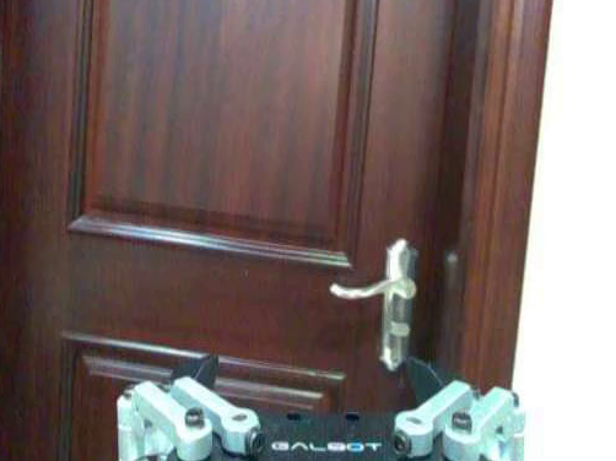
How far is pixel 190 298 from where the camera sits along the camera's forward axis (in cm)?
59.0

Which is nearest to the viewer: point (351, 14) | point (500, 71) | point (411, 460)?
point (411, 460)

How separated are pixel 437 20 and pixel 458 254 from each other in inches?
10.23

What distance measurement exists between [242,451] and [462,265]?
16.73 inches

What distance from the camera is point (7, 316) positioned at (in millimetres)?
588

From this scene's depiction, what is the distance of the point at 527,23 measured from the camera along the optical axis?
0.47 m

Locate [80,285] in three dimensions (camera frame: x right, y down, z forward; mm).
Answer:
(-343, 62, 588)

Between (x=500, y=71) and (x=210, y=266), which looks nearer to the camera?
(x=500, y=71)

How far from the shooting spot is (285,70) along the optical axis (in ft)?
1.92

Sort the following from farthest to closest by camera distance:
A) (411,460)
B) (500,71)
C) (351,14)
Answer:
(351,14) → (500,71) → (411,460)

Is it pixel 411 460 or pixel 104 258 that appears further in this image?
pixel 104 258

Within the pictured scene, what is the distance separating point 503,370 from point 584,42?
0.31m

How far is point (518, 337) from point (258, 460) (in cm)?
46.7

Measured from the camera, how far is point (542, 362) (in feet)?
1.64

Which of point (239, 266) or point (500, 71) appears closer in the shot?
point (500, 71)

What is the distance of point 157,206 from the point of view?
0.59 meters

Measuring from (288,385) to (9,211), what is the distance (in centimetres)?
46.3

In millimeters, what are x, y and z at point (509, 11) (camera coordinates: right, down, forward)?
(235, -192, 476)

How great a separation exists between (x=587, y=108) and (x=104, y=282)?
66.9 centimetres

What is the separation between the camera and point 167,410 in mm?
139

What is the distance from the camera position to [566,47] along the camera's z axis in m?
0.49

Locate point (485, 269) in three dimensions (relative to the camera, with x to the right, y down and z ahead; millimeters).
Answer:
(209, 34, 481)

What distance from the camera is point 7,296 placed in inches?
23.11
